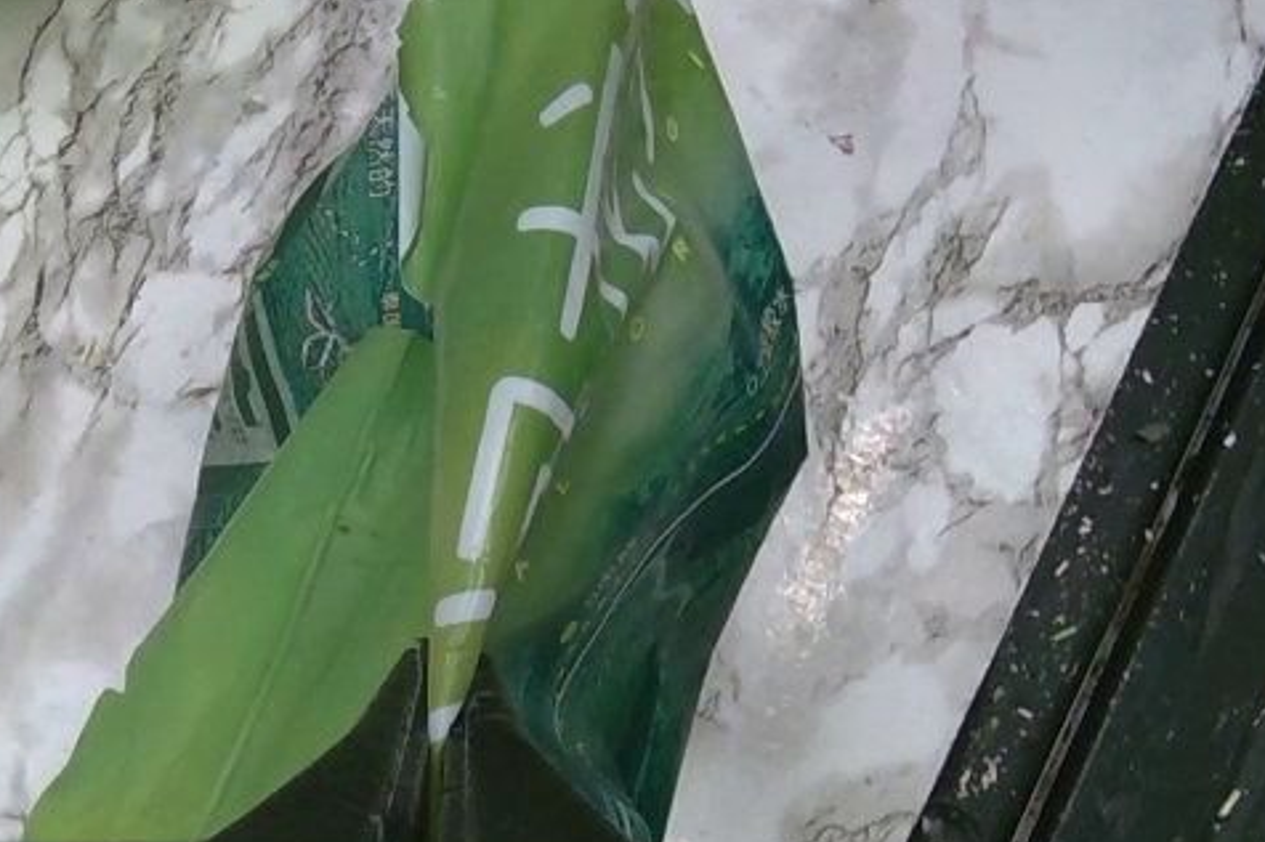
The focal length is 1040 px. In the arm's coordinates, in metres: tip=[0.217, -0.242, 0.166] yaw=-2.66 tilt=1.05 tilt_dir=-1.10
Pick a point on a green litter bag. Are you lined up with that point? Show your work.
Green litter bag: at (543, 216)
Spot straight below the gripper: (465, 706)
Error right in the picture ≈ 0.012 m
Error up in the picture ≈ 0.056 m
Picture right, in the arm's axes = (cos(yaw), sin(yaw)) = (cos(-2.66), sin(-2.66)) = (-0.886, -0.463)
Picture up, in the arm's axes = (-sin(yaw), cos(yaw)) = (0.463, -0.886)
Move = error right × picture right + error up × picture up = 0.012 × (-0.886, -0.463) + 0.056 × (0.463, -0.886) = (0.015, -0.055) m
New position = tip + move = (0.217, -0.242) + (0.015, -0.055) = (0.232, -0.297) m
Distance to move = √(0.015² + (-0.055)²) = 0.057 m
Lined up (within 0.02 m)? 0.057 ≥ 0.02, so no
